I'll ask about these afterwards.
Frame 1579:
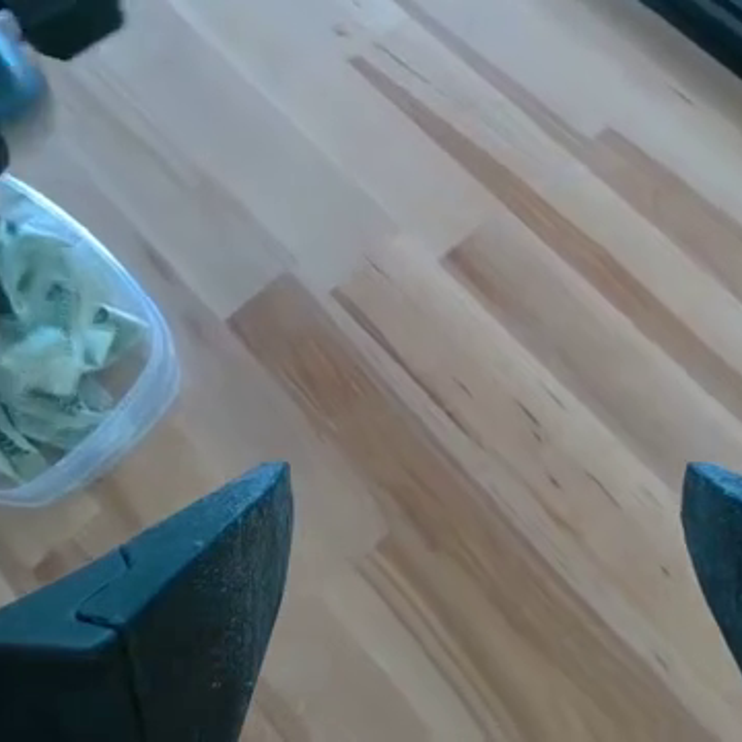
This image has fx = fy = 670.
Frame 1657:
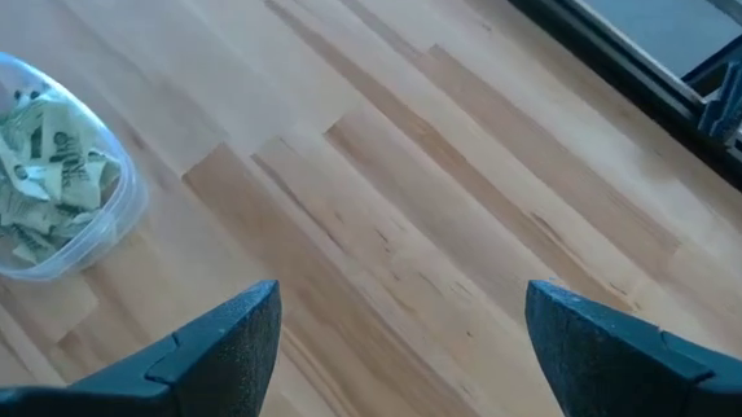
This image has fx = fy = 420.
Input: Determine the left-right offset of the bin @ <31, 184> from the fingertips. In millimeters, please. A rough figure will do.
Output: left: 203 mm
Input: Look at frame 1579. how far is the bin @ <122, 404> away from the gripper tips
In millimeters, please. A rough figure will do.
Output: about 221 mm
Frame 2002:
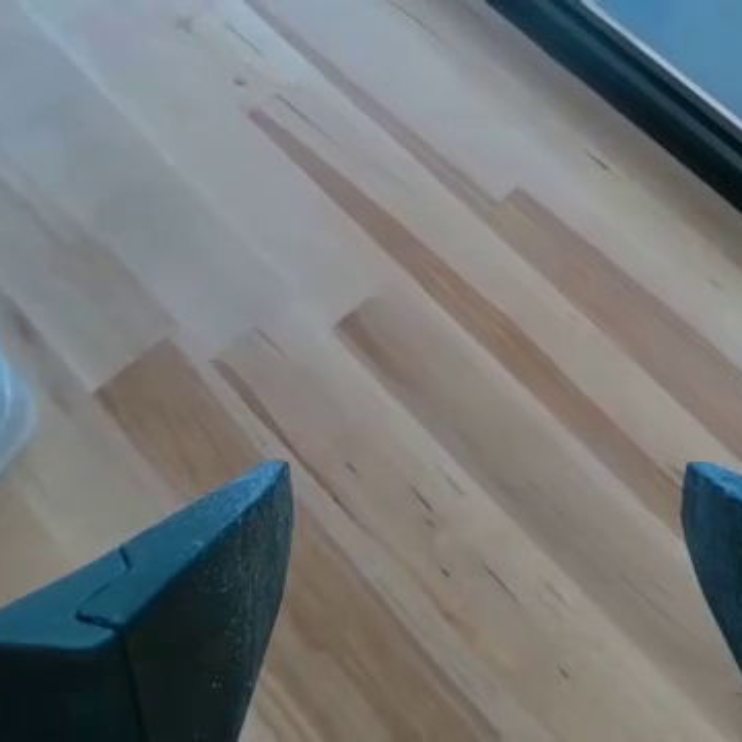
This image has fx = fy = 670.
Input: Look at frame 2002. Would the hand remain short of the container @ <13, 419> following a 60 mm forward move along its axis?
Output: yep
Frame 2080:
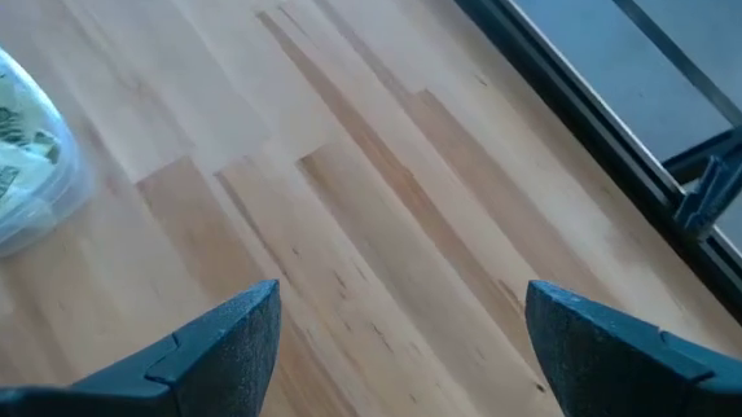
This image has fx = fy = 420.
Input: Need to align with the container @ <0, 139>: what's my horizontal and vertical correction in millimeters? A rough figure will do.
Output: left: 204 mm, up: 21 mm
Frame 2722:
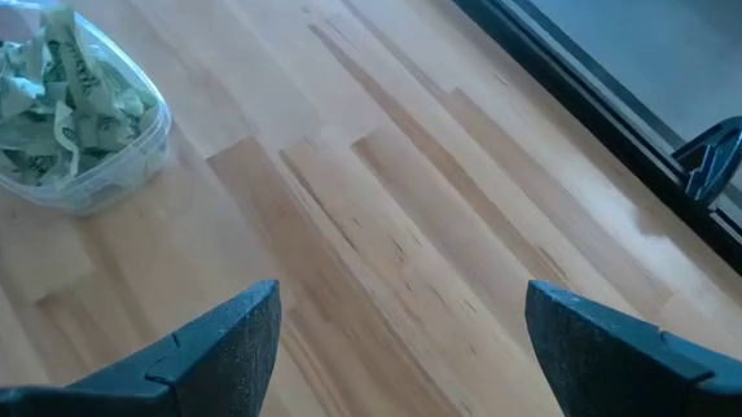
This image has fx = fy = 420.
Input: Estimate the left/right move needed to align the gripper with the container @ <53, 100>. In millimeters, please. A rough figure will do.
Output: left: 186 mm
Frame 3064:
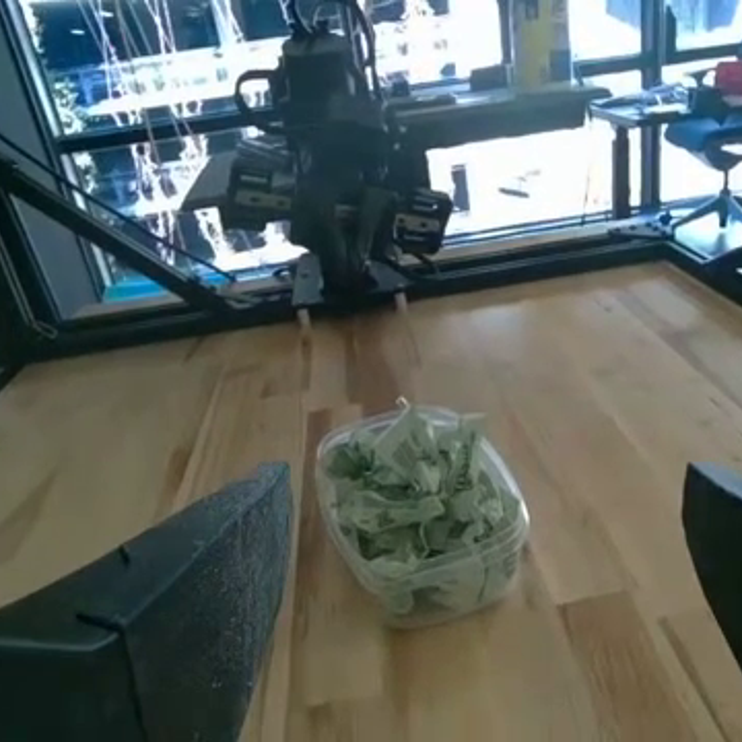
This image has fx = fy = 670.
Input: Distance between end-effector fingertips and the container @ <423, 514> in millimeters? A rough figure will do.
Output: about 231 mm
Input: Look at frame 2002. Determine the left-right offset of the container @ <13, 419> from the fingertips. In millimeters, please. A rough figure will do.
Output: left: 182 mm
